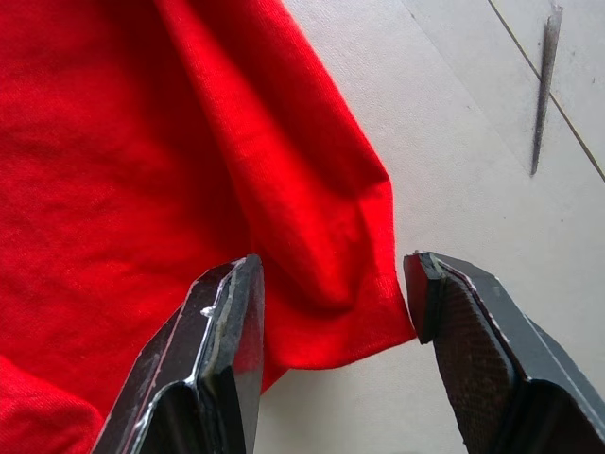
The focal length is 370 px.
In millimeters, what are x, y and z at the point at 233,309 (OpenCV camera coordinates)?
(-13, 16, 69)

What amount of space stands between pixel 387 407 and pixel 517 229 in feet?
0.28

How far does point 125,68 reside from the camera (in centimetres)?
10.0

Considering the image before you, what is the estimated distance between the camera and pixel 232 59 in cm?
9.8

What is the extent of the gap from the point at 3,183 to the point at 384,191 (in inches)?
4.13

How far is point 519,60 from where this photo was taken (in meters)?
0.14

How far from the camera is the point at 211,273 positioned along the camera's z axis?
7.8 cm

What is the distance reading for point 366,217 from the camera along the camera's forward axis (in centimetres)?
10.8

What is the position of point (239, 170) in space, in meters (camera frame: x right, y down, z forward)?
(-0.017, -0.015, 0.099)

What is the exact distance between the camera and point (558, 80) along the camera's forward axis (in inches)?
5.87

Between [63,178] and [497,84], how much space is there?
0.15 meters

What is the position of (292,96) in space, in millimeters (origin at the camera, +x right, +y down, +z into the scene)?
(-3, -35, 101)

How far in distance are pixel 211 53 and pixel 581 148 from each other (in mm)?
155

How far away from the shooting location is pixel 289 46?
0.10 metres

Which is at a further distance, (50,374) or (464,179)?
(464,179)

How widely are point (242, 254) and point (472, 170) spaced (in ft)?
0.30

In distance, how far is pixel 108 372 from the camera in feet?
0.34

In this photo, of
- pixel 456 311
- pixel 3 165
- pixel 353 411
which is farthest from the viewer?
pixel 353 411

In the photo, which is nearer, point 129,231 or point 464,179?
point 129,231

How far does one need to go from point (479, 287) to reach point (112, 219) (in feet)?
0.31

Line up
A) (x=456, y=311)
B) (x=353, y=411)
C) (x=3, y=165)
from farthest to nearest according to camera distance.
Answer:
(x=353, y=411) > (x=3, y=165) > (x=456, y=311)

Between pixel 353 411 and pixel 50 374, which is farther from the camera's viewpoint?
pixel 353 411

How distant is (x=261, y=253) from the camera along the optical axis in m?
0.11
